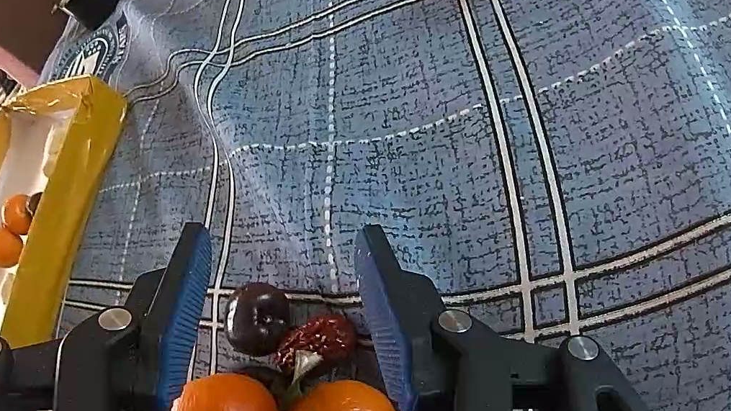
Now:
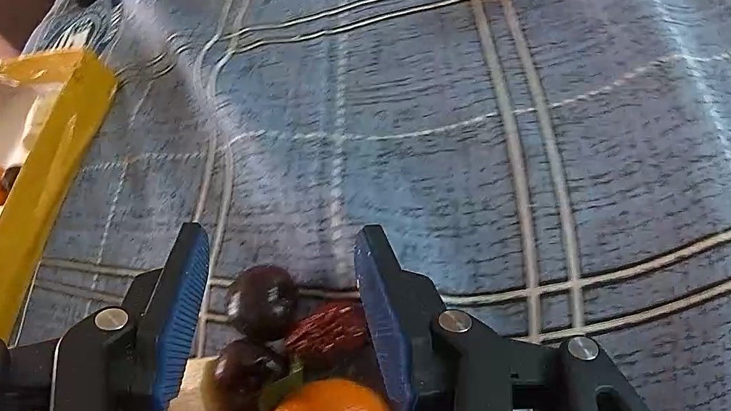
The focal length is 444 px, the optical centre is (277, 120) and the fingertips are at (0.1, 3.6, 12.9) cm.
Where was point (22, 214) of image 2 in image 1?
[47, 239]
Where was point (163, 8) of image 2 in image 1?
[163, 26]
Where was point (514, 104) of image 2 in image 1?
[500, 92]
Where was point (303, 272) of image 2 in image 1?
[303, 278]
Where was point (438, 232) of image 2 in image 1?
[430, 231]
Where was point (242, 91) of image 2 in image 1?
[238, 105]
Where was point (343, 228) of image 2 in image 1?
[334, 236]
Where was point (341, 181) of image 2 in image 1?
[331, 189]
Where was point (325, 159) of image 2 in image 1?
[318, 167]
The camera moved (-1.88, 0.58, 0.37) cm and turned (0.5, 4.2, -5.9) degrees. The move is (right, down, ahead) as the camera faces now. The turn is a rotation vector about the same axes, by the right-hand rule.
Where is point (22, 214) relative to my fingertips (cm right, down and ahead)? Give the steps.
Same point in image 1: (47, 239)
Lens distortion: noticeable, but triangulation still works here
With the camera's turn undone = (47, 239) rotated by (-0.5, -4.2, 5.9) degrees = (-8, 221)
Parallax in x = -8 − 22 = -30 px
Pixels from centre = -8 − 277 = -285 px
Depth = (focal length × move right − pixels from centre × move ahead) ÷ parallax = (444 × (-1.88) − (-285) × 0.37) ÷ (-30) = (-834.72 − (-105.45)) ÷ (-30) = -729.27 ÷ (-30) = 24.3 cm
Right of the camera ≈ -16.1 cm
Down from the camera ≈ 6.0 cm
Offset = (right, down, depth) − fingertips = (-16.1, 6.0, 24.3) − (0.1, 3.6, 12.9) = (-16.2, 2.4, 11.4) cm
Between the fingers? no
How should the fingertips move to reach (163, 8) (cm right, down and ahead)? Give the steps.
Same point in image 1: (163, 26)
Lens distortion: small
With the camera's turn undone = (163, 26) rotated by (-0.5, -4.2, 5.9) degrees = (138, 15)
Parallax in x = 138 − 163 = -25 px
Pixels from centre = 138 − 277 = -139 px
Depth = (focal length × move right − pixels from centre × move ahead) ÷ parallax = (444 × (-1.88) − (-139) × 0.37) ÷ (-25) = (-834.72 − (-51.43)) ÷ (-25) = -783.29 ÷ (-25) = 31.3 cm
Right of the camera ≈ -8.5 cm
Down from the camera ≈ -8.3 cm
Offset = (right, down, depth) − fingertips = (-8.5, -8.3, 31.3) − (0.1, 3.6, 12.9) = (-8.6, -11.9, 18.4) cm
Between the fingers? no
